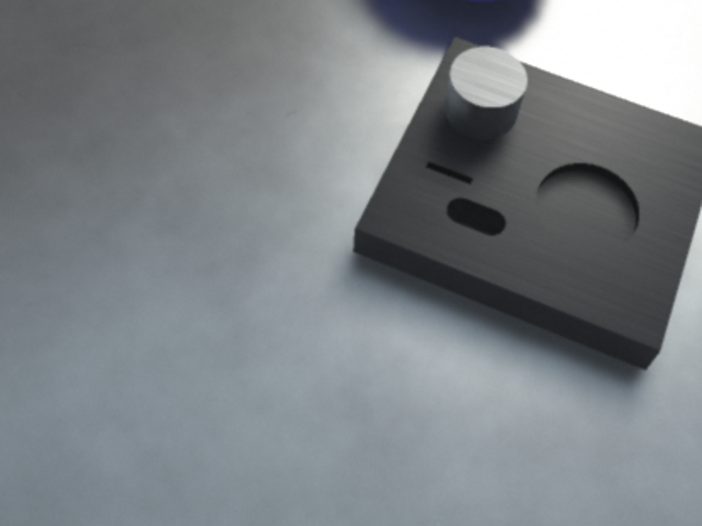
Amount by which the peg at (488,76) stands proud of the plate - 0.03 m
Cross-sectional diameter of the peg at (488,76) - 0.04 m
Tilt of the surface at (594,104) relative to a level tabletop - 0°
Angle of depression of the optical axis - 62°
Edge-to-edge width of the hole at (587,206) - 0.05 m
